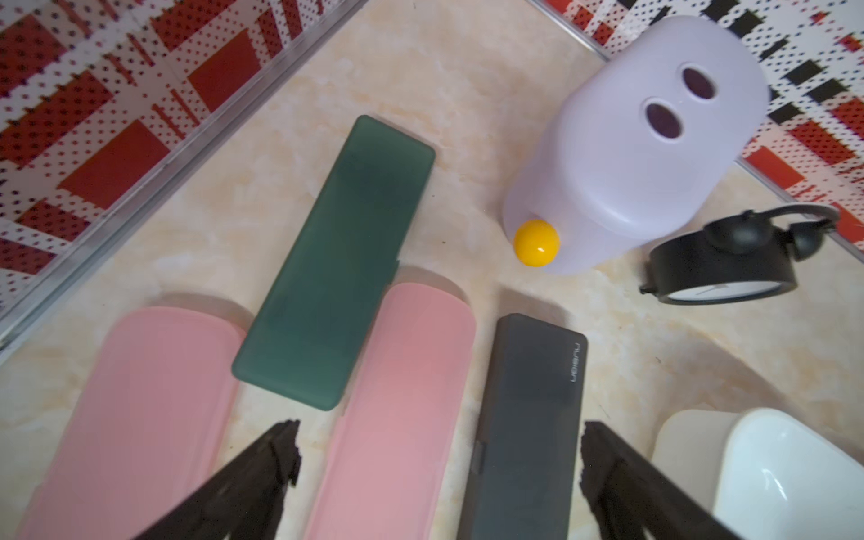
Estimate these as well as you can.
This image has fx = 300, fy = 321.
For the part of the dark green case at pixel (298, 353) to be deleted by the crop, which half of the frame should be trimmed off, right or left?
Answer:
left
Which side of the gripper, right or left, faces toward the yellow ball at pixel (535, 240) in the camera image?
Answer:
right
